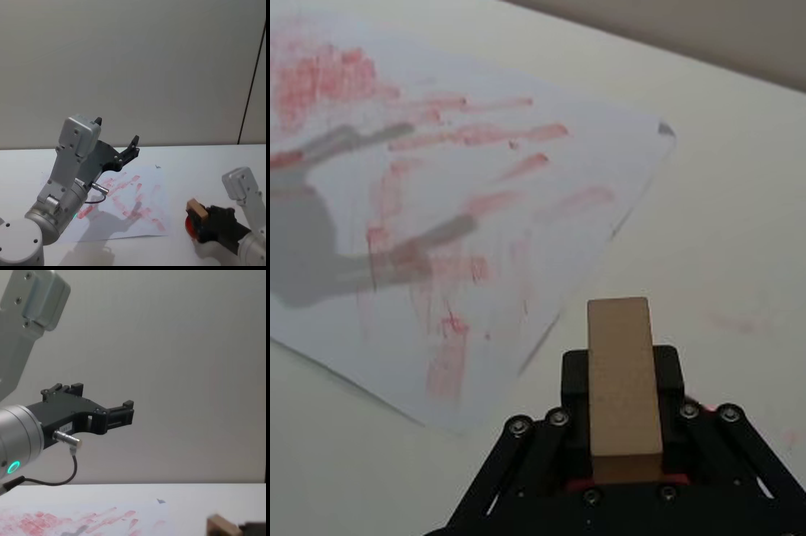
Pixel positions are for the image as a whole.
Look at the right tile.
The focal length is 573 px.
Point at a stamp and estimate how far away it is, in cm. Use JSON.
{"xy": [619, 341], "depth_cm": 16.0}
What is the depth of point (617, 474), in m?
0.140
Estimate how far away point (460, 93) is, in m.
0.349
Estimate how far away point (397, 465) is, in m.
0.198
